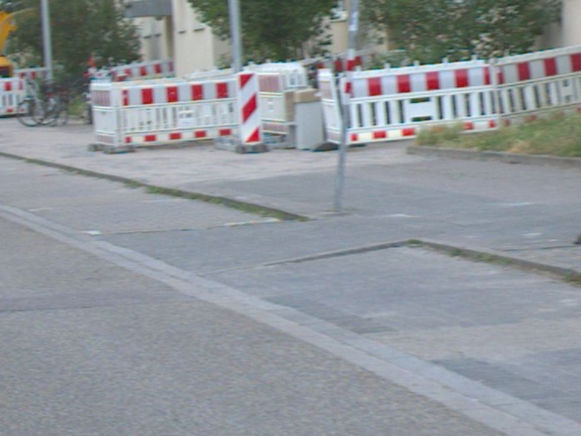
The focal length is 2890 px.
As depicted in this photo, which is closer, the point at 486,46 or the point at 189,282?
the point at 189,282

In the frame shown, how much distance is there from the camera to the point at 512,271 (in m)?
19.1

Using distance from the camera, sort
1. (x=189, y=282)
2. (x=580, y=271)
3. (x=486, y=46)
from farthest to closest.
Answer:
(x=486, y=46)
(x=189, y=282)
(x=580, y=271)

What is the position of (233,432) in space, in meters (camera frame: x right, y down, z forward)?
(-0.24, 0.88, 12.06)

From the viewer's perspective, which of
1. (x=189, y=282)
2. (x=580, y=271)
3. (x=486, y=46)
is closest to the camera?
(x=580, y=271)

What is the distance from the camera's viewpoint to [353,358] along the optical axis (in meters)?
14.6

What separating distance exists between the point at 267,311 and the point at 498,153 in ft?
56.8

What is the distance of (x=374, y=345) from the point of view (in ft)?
50.1

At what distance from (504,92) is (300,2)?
1170 centimetres

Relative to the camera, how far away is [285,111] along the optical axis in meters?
42.4

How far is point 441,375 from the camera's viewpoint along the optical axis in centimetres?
1385

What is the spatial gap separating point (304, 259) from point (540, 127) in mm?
18822

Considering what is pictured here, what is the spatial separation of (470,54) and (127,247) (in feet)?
63.7

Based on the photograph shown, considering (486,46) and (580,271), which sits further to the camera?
(486,46)

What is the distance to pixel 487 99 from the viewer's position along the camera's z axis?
3975cm

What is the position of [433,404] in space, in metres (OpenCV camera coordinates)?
(0.63, 0.81, 12.75)

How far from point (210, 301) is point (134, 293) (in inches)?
40.7

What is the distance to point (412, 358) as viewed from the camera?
572 inches

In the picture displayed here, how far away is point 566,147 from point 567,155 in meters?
0.66

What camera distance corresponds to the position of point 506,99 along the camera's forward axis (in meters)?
39.7

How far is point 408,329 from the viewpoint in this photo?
1595 cm

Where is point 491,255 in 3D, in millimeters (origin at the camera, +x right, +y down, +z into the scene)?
(1417, 259, 20390)
